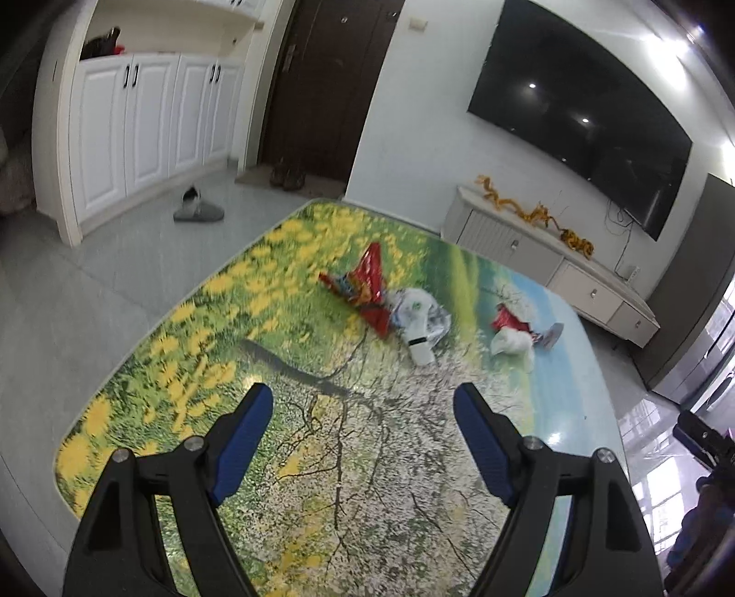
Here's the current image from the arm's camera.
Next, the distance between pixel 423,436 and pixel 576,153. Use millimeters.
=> about 1689 millimeters
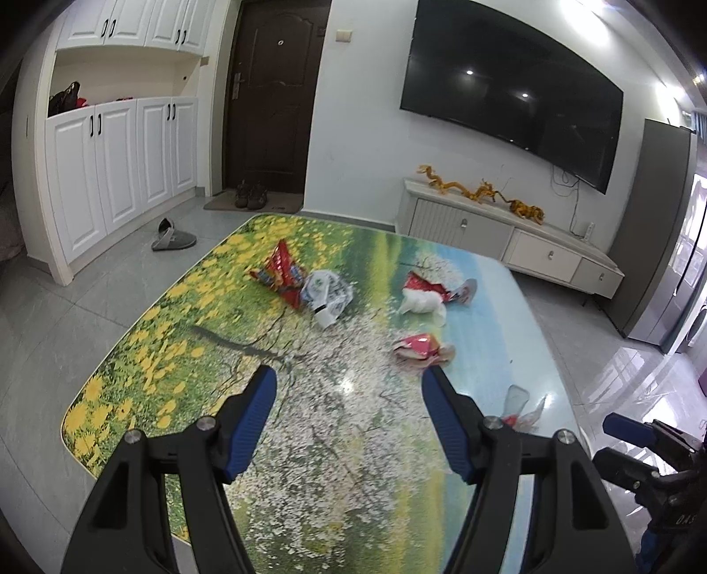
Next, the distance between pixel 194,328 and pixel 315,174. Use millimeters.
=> about 1515 millimeters
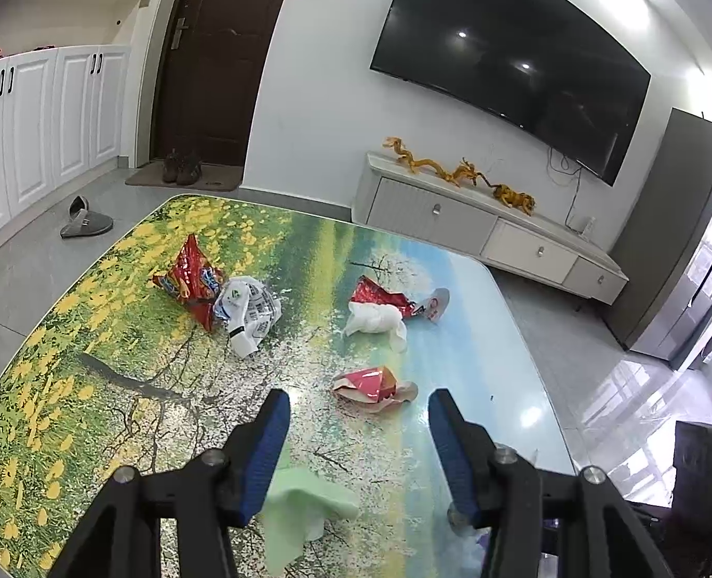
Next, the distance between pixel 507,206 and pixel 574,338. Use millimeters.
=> about 820 millimeters
